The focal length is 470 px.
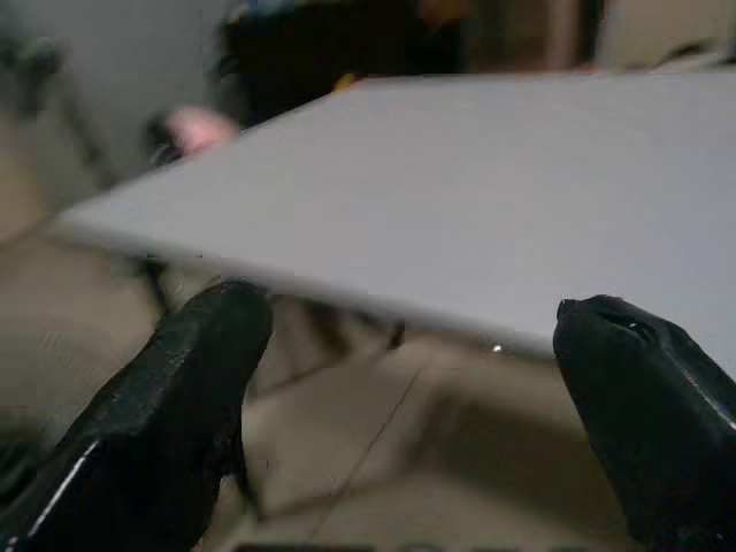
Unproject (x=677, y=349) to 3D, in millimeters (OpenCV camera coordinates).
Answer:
(46, 11, 70)

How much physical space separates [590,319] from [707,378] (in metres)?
0.024

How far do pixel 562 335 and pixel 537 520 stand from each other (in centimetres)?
75.6

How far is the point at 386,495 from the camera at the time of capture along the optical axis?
80.9 cm

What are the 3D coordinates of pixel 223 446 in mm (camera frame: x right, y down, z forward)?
(-24, 28, 77)

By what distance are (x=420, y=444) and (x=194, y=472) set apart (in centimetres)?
86.2

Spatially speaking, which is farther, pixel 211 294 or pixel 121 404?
pixel 211 294

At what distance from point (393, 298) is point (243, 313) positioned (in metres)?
0.214

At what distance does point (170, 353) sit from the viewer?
0.069 meters

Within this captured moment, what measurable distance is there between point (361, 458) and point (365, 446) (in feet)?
0.079

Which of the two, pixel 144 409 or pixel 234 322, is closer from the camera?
pixel 144 409

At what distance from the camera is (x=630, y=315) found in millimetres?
81

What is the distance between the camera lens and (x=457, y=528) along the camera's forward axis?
0.741m

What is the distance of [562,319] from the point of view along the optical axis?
9.9 cm

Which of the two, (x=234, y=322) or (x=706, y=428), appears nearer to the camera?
(x=706, y=428)

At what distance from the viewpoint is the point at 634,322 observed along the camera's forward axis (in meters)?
0.079

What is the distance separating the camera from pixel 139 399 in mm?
61

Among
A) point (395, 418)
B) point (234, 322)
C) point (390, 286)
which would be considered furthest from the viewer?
point (395, 418)

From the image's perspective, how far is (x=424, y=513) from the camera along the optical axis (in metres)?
0.769

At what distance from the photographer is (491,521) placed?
738 millimetres

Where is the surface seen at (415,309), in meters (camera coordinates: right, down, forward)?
(0.026, 0.020, 0.284)

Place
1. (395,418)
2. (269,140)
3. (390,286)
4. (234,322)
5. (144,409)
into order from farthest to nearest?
(395,418)
(269,140)
(390,286)
(234,322)
(144,409)
